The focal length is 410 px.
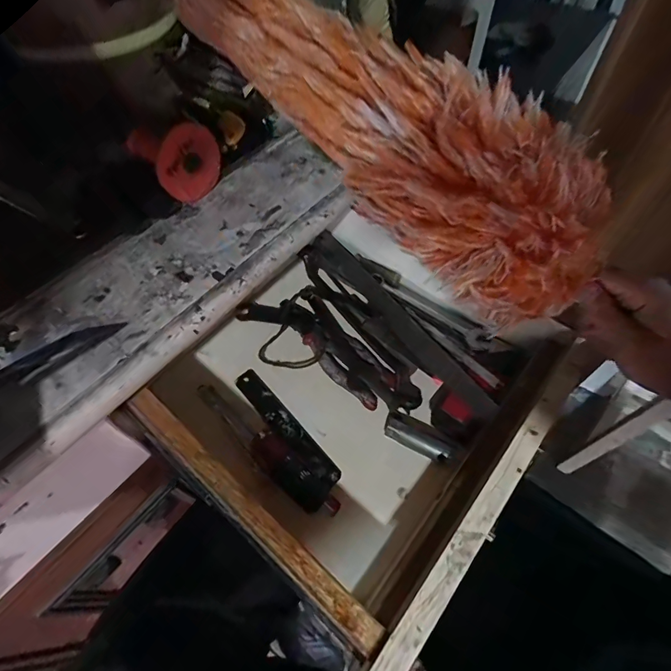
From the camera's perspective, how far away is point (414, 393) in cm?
45.6

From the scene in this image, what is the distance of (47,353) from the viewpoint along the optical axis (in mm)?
345

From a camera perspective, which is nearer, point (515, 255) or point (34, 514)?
point (515, 255)

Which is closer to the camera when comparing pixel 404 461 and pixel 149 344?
pixel 149 344

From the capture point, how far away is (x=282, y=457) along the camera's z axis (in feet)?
1.347

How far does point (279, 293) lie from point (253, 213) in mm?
131

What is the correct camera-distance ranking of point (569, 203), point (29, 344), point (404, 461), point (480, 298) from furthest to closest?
point (404, 461), point (29, 344), point (480, 298), point (569, 203)

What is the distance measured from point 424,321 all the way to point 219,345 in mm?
247

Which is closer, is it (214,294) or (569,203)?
(569,203)

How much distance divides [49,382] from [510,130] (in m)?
0.387

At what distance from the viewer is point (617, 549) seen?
1.579 ft

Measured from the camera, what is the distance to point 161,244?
16.10 inches

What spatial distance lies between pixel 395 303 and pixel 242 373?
0.652ft

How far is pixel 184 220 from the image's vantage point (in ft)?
1.398

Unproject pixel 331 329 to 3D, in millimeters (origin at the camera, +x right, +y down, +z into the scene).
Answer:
(-5, -7, 487)

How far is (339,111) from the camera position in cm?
26.0

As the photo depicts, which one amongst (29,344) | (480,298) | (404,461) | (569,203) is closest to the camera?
(569,203)

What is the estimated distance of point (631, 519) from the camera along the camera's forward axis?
1.010 m

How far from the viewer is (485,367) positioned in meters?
0.453

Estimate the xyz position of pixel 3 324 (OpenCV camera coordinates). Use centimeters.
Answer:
(-30.3, -1.0, 36.4)

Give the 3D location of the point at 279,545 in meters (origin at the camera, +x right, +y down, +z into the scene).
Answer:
(-0.042, 0.156, 0.311)

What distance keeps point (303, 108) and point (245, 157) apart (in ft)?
0.731
